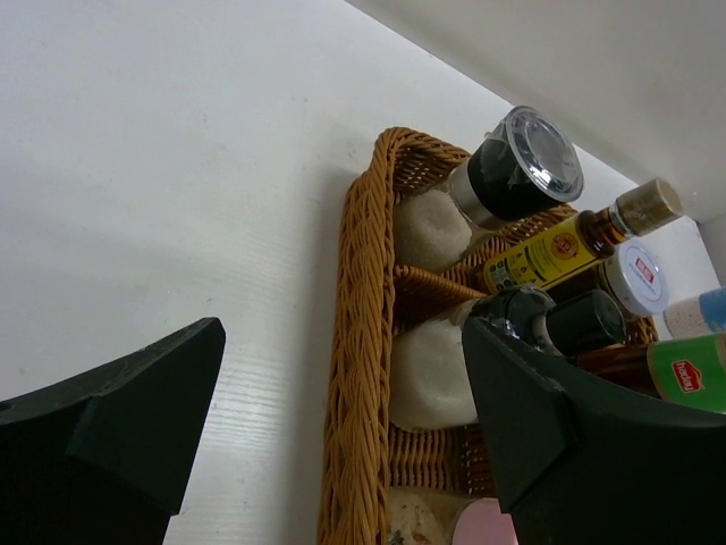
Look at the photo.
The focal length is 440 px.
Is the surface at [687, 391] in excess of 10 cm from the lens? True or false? True
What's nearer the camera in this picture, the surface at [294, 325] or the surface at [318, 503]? surface at [318, 503]
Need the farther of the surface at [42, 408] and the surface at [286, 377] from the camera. surface at [286, 377]
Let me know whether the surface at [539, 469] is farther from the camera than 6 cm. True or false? True
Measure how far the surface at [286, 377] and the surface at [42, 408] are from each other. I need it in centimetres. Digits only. 19.4
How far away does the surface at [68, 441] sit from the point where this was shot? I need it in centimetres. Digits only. 7.2
